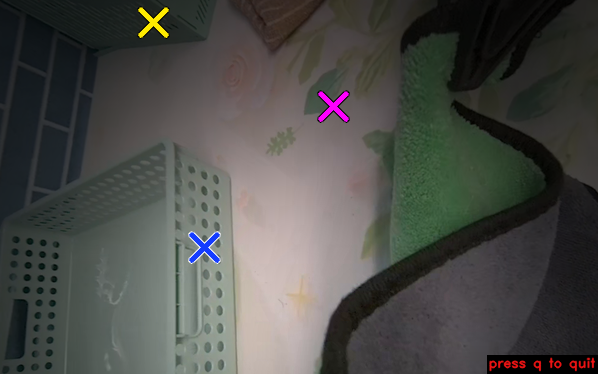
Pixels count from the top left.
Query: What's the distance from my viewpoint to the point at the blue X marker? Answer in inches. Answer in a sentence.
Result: The distance from the camera to the point at the blue X marker is 15 inches.
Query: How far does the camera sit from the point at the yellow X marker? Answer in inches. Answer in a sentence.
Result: Seen from the camera, the point at the yellow X marker lies at a depth of 19 inches.
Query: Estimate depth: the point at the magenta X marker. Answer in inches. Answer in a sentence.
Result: The point at the magenta X marker has a depth from the camera of 14 inches.
